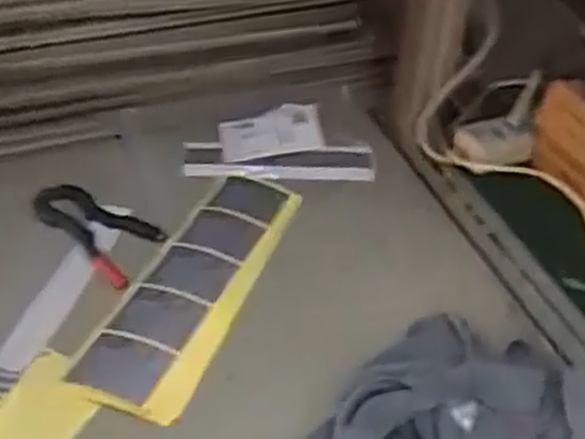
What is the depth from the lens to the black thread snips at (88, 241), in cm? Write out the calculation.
Edge pixels: (32, 201), (128, 281)
Physical span parallel to the image plane ~ 11.7 cm
Span in pixels = sqrt((128 - 32)**2 + (281 - 201)**2) = 125 px
Focal length ~ 780 px
Distance from the camera = focal length * physical span / span in pixels = 780 * 11.7 / 125 = 73.0 cm
